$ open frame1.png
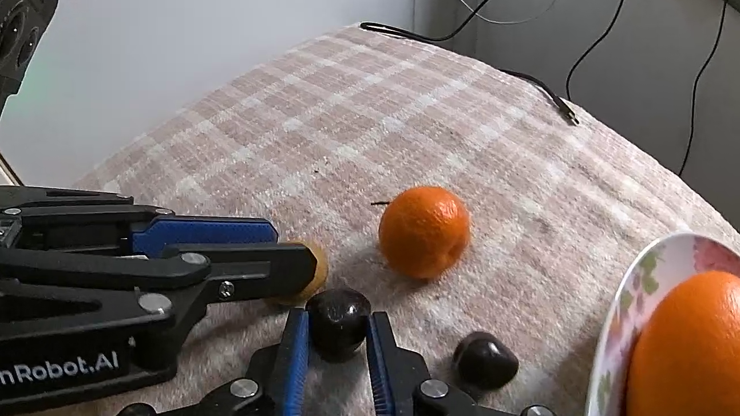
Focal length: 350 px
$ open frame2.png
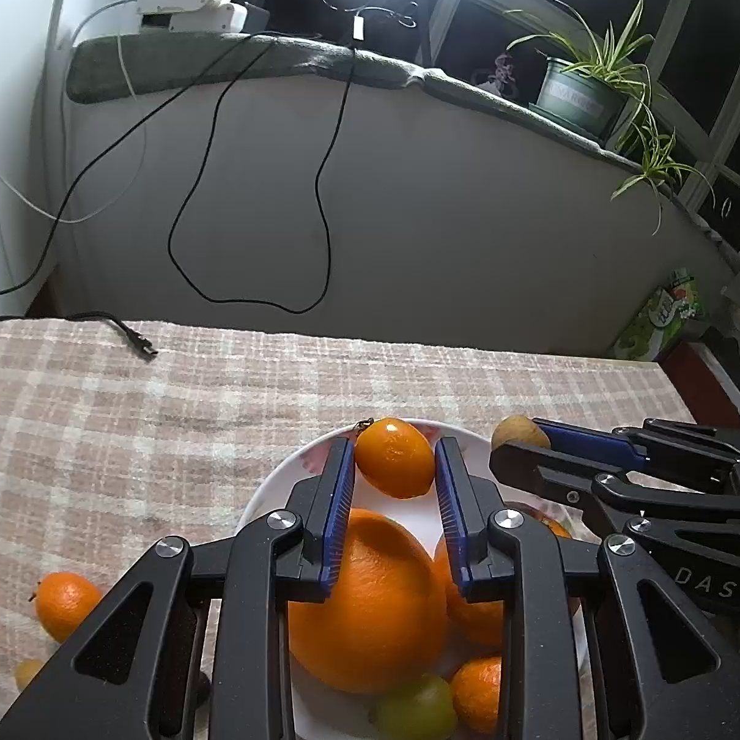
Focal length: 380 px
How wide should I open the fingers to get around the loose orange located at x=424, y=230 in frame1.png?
roughly 37 millimetres
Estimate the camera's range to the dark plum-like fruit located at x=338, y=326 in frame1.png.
Depth: 118 millimetres.
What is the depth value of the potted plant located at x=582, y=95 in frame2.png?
Around 441 millimetres.
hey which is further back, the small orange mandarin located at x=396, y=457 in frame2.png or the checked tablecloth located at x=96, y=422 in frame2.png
I think the checked tablecloth.
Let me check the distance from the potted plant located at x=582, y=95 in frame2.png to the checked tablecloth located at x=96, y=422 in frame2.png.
roughly 707 millimetres
